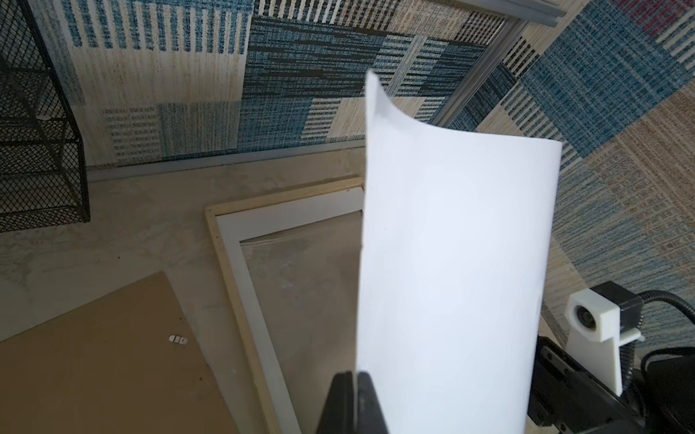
Camera distance of the spot at (x=177, y=177)?
54.7 cm.
How much distance separates the camera from the spot at (x=187, y=111)?
51.6 cm.
please estimate depth for the spot at (x=327, y=249)
58.7 cm.
Could you estimate how far the spot at (x=652, y=254) is from the camera?
57.1 cm.
How far into the scene is the spot at (x=283, y=227), counting from the camera?
57.2 cm.
I'd like the distance from the camera to the spot at (x=359, y=429).
7.1 cm.
